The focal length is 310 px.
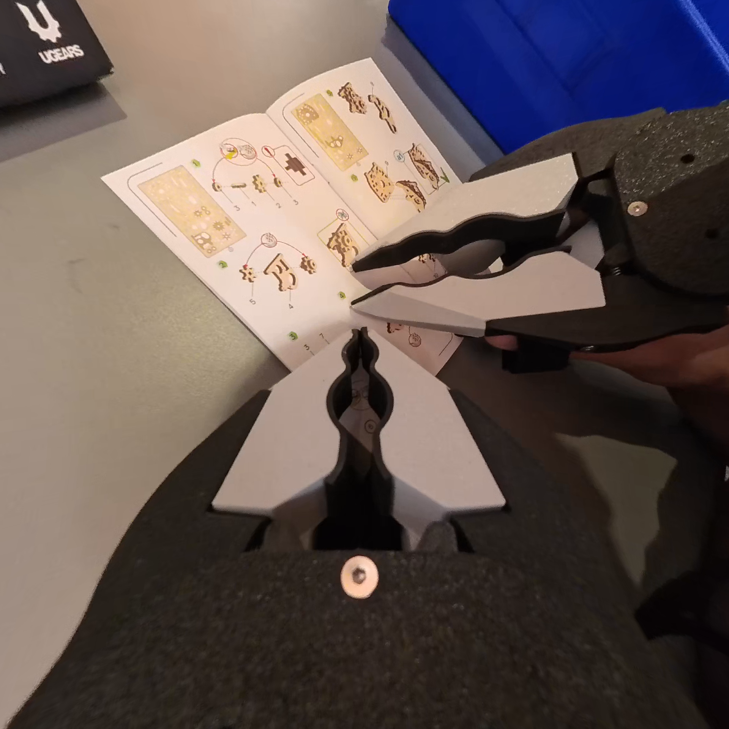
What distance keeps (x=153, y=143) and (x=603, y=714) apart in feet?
0.700

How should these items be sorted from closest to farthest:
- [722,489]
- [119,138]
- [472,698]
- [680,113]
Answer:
[472,698] < [680,113] < [119,138] < [722,489]

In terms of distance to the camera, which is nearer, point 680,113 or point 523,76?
point 680,113

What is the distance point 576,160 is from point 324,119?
136 mm

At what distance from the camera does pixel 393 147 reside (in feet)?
0.638

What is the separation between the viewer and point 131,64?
5.56 inches

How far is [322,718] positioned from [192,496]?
45 mm

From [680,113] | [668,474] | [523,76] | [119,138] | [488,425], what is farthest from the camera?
[668,474]

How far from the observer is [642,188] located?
0.361 feet

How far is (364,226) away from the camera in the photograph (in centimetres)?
17.2

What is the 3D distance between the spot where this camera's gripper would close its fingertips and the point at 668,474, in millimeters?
259

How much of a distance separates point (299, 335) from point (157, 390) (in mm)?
60

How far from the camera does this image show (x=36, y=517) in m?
0.097

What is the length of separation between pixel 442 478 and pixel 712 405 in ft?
0.817

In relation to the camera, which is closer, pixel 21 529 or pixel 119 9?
pixel 21 529

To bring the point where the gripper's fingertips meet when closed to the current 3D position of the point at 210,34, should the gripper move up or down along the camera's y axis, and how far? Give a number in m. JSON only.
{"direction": "up", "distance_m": 0.160}

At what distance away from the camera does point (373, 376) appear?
10.5 cm

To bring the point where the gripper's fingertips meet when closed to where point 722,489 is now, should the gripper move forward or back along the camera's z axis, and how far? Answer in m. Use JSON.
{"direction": "forward", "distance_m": 0.099}

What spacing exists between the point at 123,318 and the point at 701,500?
0.394 metres

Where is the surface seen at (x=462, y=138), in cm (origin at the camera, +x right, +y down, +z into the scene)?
(7.2, -16.6, 22.4)

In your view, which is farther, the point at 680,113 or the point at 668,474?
the point at 668,474

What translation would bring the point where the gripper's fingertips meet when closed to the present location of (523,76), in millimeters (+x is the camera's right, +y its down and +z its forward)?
(103, -172, 46)

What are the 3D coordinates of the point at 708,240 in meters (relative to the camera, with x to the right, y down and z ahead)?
(0.113, -0.041, 0.100)

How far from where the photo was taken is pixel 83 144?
126 mm

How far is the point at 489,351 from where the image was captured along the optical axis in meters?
0.188

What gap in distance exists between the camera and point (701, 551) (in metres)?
0.223

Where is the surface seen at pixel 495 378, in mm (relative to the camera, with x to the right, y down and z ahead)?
(79, 9, 184)
